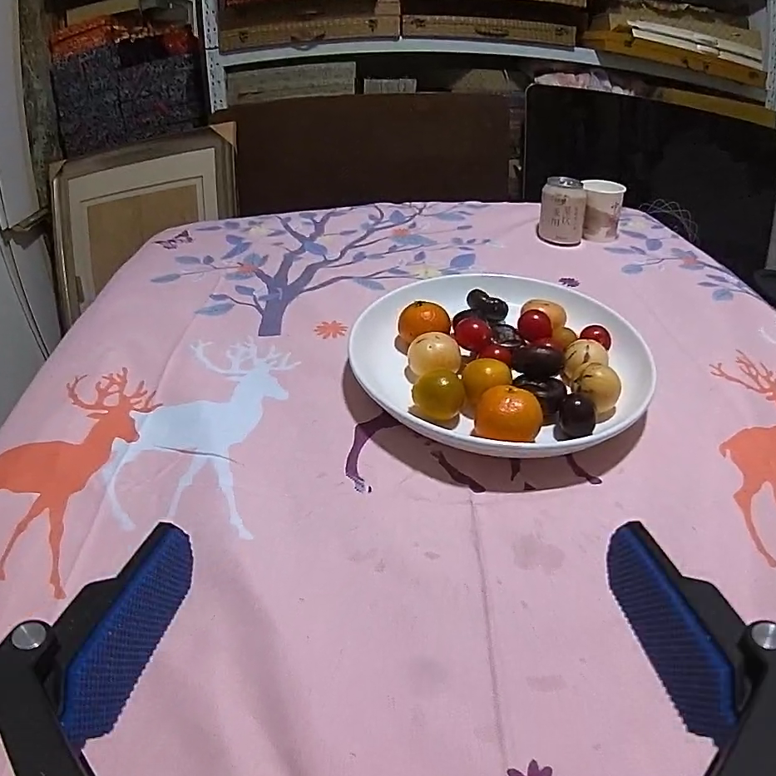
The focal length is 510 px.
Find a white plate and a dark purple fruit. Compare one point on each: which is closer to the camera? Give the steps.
White plate: pixel (375, 358), depth ≈ 43.2 cm
Dark purple fruit: pixel (537, 362), depth ≈ 38.1 cm
Compare the depths: 38.1 < 43.2
Closer to the camera: dark purple fruit
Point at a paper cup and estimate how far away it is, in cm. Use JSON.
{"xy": [602, 193], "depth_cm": 66.1}
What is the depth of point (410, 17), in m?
1.206
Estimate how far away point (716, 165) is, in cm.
135.9
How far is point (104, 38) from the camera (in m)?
1.184
